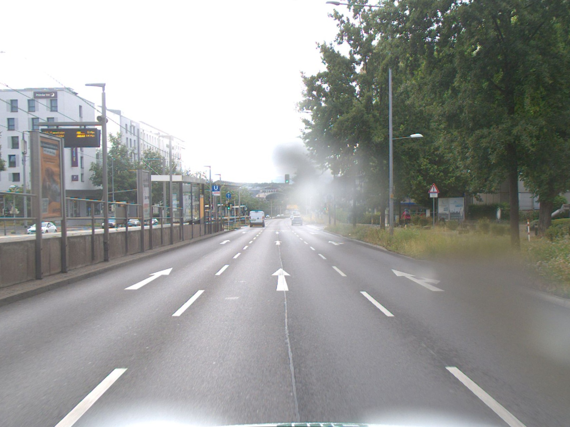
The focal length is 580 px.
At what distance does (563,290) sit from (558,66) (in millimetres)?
6474

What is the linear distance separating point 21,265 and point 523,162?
41.9ft

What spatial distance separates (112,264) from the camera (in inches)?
641

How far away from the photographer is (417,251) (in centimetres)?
2230

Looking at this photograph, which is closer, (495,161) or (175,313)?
(175,313)

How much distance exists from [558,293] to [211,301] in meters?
6.35

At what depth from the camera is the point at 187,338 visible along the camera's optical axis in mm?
7067

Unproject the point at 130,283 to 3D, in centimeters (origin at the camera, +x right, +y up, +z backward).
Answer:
(-348, -149, -1299)

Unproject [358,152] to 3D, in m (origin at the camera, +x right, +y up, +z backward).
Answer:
(4.06, 3.20, -31.63)

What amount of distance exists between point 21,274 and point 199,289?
3543mm

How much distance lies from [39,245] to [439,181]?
36.8 m

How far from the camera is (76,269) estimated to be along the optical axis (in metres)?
14.6

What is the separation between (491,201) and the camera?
5888 cm

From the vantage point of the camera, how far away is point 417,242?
25.9 metres

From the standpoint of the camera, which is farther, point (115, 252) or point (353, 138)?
point (353, 138)

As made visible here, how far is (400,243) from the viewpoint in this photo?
83.0 ft

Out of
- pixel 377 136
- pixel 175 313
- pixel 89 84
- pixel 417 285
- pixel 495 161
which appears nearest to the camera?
pixel 175 313

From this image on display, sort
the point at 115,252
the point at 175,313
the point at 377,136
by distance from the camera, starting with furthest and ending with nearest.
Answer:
the point at 377,136, the point at 115,252, the point at 175,313

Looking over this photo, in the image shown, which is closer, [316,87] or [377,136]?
[377,136]

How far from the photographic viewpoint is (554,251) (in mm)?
13147

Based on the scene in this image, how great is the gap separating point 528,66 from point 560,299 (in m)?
6.43

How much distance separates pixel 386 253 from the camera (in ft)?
78.5

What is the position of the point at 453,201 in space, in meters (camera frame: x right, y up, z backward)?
(15.22, 1.06, -51.69)
